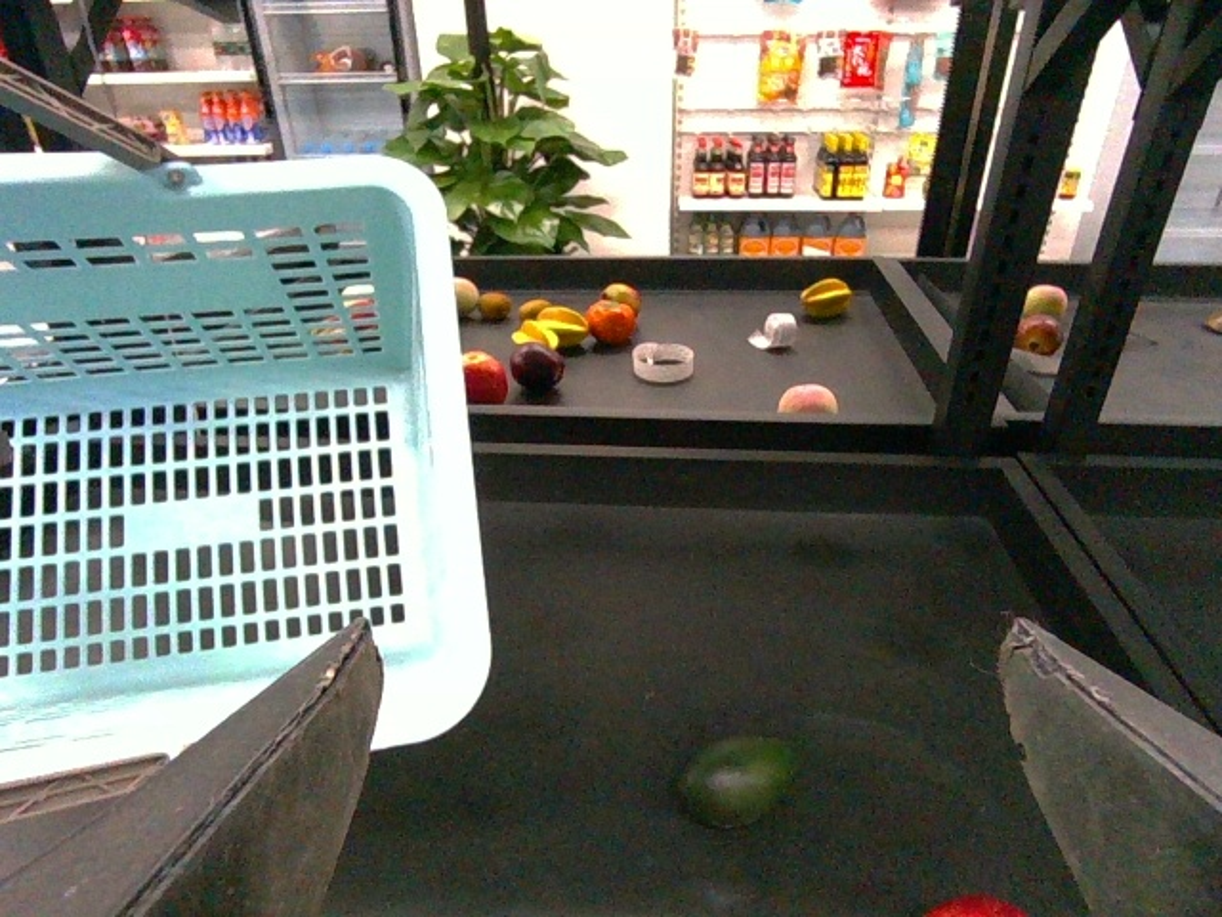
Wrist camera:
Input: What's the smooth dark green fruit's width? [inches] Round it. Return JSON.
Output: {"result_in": 3}
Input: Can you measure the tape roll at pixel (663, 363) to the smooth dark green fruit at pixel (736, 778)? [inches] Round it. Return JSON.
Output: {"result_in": 32}
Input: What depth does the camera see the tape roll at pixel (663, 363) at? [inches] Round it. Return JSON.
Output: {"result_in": 49}
